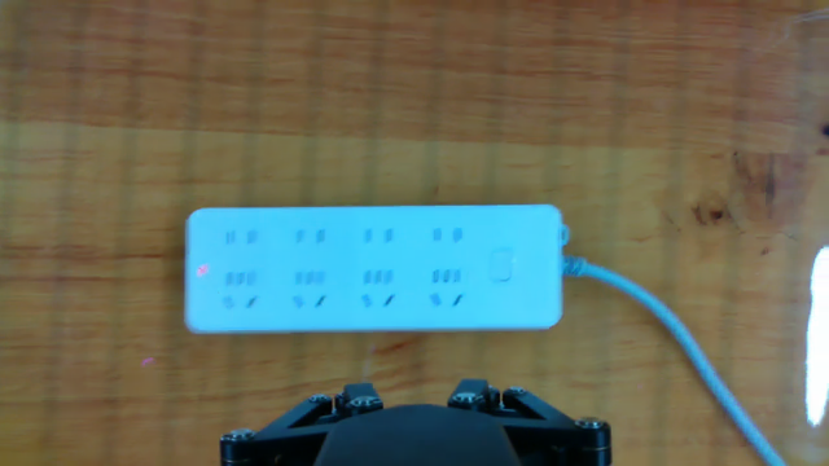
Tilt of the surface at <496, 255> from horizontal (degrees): 3°
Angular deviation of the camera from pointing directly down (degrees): 3°
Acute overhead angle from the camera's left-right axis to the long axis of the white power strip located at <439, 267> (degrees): 1°
